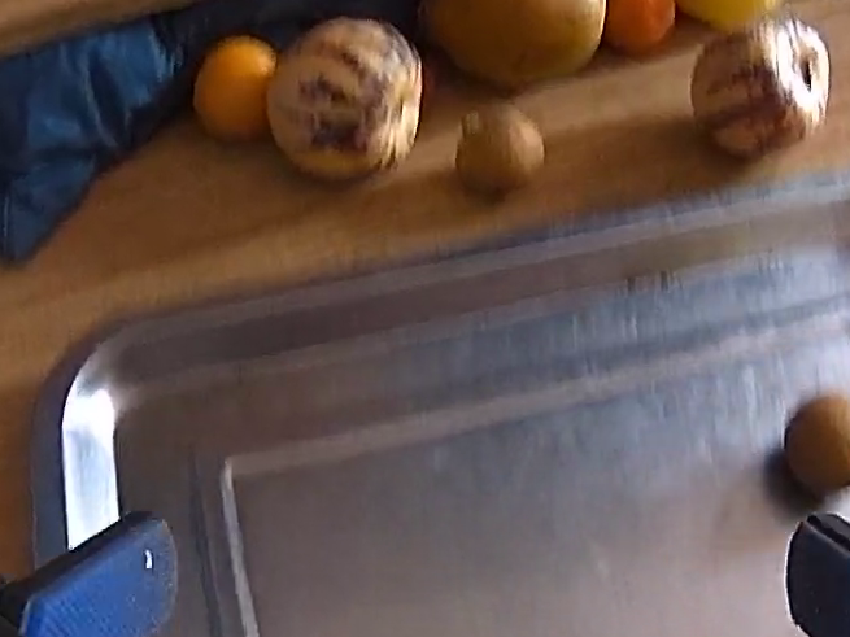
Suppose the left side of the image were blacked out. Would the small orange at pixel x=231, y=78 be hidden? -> Yes.
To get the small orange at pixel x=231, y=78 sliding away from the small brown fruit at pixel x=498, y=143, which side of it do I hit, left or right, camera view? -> Right.
